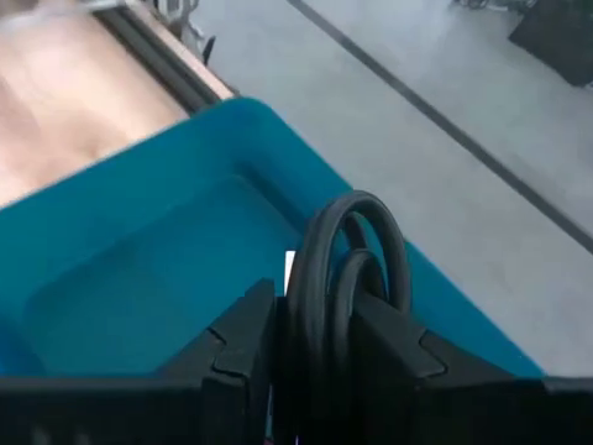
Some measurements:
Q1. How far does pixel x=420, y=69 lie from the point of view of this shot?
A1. 206.3 centimeters.

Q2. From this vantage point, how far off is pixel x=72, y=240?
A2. 22.1 centimeters.

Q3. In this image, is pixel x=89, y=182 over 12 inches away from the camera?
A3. No.

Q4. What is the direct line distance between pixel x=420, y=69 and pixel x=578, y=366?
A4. 144.6 centimeters.

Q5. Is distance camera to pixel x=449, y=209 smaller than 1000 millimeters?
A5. No.

